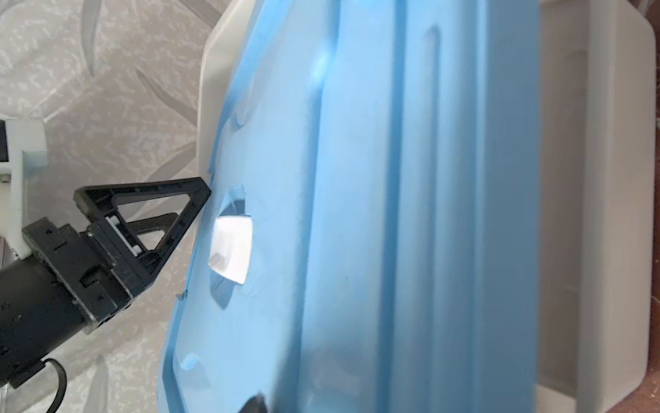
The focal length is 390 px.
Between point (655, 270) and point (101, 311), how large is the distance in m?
0.305

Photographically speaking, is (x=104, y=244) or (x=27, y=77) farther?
(x=27, y=77)

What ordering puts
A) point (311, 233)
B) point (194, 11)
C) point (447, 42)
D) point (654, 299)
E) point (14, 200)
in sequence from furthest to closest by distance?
point (194, 11)
point (14, 200)
point (654, 299)
point (311, 233)
point (447, 42)

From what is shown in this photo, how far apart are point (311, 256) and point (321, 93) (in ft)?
0.139

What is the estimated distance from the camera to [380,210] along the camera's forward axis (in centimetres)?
7.3

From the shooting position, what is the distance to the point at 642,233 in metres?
0.171

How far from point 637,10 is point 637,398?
0.632 ft

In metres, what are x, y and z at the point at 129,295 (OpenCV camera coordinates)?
(-0.115, 0.048, 0.246)

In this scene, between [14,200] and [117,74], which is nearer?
[14,200]

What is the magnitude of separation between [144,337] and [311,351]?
1.853 feet

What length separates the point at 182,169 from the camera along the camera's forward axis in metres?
0.570

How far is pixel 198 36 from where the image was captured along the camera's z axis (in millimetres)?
551

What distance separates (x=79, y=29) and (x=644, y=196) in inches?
22.97

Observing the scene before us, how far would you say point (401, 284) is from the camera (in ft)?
0.220

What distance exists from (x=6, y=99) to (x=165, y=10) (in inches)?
7.88

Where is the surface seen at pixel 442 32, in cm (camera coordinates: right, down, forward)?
(1.8, -2.5, 5.8)

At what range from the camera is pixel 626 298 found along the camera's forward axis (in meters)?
0.163

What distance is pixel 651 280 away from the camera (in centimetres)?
18.5

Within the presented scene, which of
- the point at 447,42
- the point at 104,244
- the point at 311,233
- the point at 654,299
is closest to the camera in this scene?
the point at 447,42

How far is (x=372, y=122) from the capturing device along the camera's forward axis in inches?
3.00

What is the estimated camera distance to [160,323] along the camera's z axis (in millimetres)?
588

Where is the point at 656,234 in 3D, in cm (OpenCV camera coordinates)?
(16.7, 1.3, 18.3)

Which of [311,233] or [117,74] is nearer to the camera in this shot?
[311,233]
